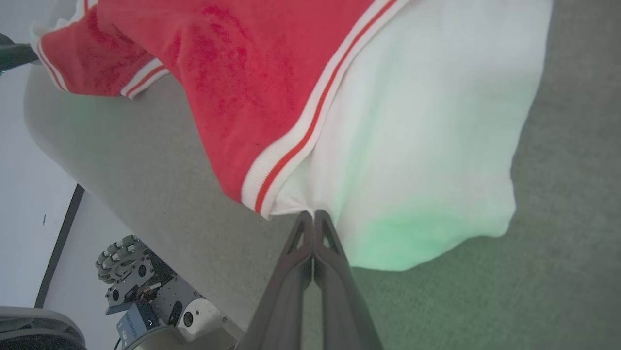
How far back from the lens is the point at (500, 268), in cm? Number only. 11.7
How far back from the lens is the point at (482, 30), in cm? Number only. 11.1
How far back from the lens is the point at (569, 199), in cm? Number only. 10.9
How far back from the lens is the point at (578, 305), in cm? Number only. 10.3
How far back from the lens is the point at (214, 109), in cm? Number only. 15.4
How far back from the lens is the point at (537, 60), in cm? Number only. 10.8
